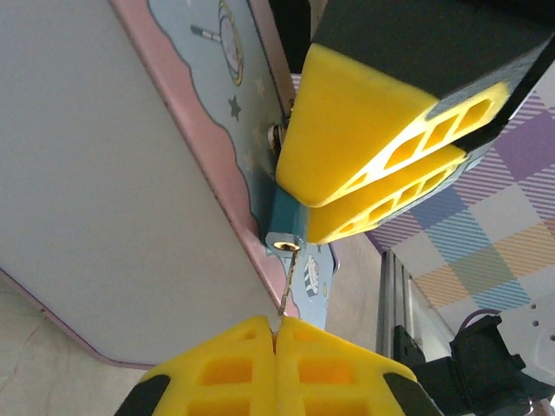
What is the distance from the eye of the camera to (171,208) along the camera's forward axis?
0.295 ft

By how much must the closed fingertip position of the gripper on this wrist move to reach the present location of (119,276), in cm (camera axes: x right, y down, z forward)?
(-5.7, -1.0, 3.1)

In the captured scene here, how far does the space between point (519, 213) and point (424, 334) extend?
27.6 centimetres

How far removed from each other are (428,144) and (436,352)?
0.616 meters

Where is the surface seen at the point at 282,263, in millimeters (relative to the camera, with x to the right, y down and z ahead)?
(3, 18, 112)

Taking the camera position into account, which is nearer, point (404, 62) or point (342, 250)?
point (404, 62)

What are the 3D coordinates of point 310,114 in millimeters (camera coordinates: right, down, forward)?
(9, -24, 86)

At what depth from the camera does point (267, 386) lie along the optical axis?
0.061m

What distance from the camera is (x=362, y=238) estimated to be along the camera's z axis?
599mm

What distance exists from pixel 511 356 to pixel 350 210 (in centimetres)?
35.4

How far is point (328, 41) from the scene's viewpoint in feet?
0.274

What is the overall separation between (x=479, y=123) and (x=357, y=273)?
0.434 meters

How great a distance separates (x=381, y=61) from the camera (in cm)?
8.0

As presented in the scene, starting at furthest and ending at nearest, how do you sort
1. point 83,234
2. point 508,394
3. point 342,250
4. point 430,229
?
1. point 430,229
2. point 342,250
3. point 508,394
4. point 83,234

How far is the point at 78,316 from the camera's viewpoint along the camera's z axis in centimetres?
15.8

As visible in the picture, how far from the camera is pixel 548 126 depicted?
535mm

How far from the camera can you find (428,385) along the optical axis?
0.395m

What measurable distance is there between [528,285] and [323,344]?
2.482 ft

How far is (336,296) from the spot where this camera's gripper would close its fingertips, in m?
0.346

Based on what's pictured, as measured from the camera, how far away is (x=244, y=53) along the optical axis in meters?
0.093

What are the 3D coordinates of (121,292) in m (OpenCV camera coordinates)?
(-0.058, 0.032, 0.131)

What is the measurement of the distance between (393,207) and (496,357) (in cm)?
33.8

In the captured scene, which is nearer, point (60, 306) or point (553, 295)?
point (60, 306)

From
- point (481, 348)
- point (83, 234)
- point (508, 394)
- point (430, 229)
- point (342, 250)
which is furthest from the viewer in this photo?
point (430, 229)

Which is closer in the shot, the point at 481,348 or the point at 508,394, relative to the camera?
the point at 508,394

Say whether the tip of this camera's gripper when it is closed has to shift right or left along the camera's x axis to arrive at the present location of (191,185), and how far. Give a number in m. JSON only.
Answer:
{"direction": "left", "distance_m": 0.021}

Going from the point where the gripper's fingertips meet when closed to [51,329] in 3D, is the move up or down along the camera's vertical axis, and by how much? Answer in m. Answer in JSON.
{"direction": "down", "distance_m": 0.027}
